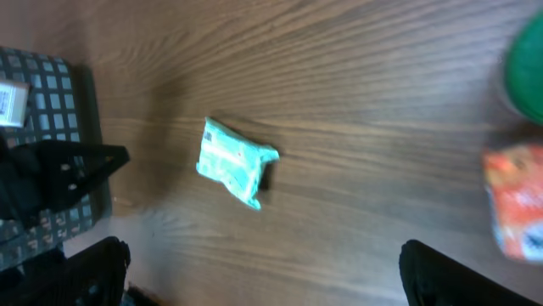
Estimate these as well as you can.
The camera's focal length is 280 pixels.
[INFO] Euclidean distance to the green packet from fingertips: 0.235m
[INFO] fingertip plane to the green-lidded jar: 0.062m
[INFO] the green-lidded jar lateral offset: right 0.119m
